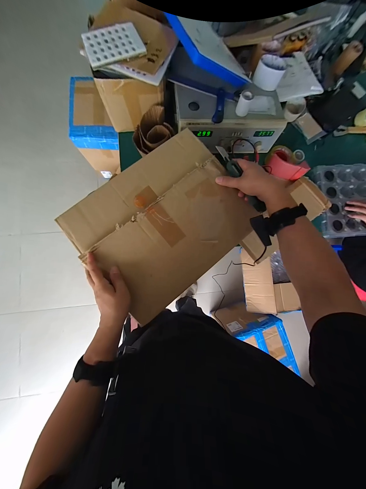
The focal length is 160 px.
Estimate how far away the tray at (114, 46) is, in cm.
44.2
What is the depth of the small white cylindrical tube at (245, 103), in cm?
50.1
